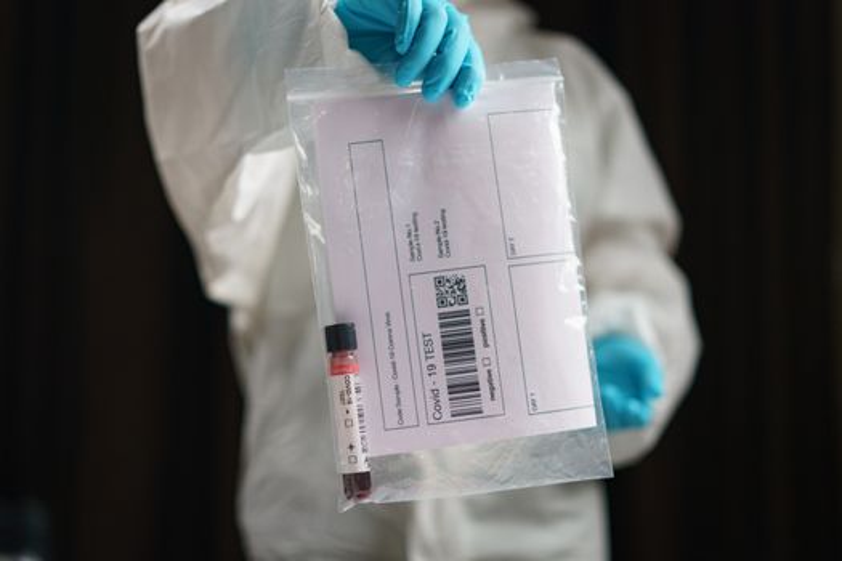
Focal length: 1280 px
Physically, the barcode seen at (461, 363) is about 2.5 inches in length.
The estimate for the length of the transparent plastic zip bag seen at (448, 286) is 10.3 inches.
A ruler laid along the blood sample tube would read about 4.1 inches.
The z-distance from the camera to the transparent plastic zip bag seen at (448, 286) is 30.4 inches.
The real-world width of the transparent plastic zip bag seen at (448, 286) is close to 6.3 inches.
